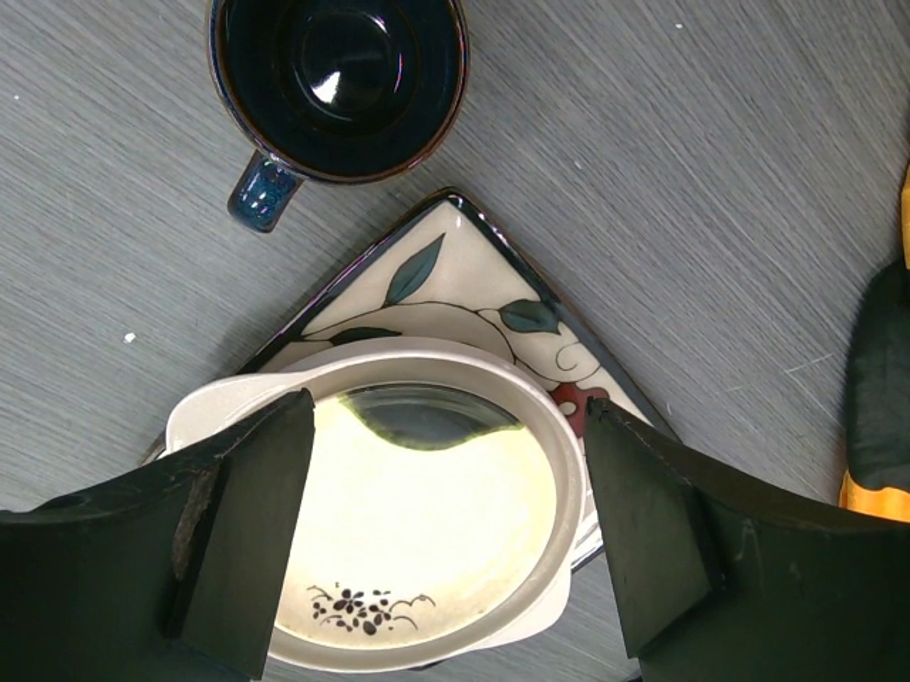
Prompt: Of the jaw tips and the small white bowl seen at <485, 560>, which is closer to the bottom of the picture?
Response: The small white bowl seen at <485, 560> is nearer the bottom of the picture than the jaw tips.

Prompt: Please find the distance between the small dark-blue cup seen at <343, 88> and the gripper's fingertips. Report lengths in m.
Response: The gap is 0.124m.

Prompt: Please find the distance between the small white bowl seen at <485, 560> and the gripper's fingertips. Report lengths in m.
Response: The gap is 0.162m.

